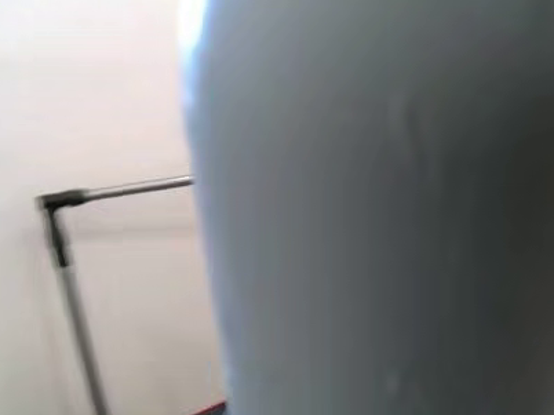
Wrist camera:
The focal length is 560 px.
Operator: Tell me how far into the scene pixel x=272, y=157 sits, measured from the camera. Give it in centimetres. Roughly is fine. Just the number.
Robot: 7
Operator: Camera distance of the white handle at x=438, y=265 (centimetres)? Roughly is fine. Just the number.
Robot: 7
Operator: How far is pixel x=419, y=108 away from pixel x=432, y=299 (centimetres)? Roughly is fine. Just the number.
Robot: 2
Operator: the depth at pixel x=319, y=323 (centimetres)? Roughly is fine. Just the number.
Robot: 7
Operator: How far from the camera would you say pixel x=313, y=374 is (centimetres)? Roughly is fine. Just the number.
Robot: 7
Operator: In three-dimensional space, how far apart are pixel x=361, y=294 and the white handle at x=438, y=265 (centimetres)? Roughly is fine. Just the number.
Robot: 1
